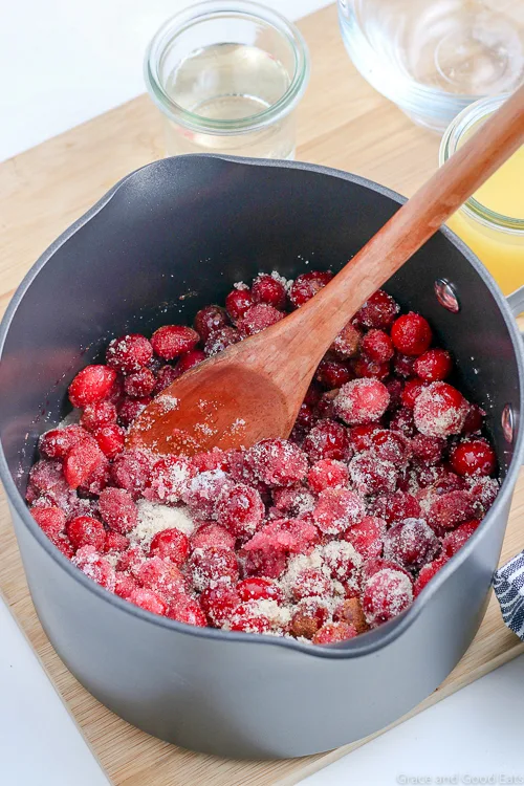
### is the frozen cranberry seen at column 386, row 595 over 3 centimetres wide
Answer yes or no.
No

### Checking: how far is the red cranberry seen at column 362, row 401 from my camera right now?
Estimated at 51 centimetres.

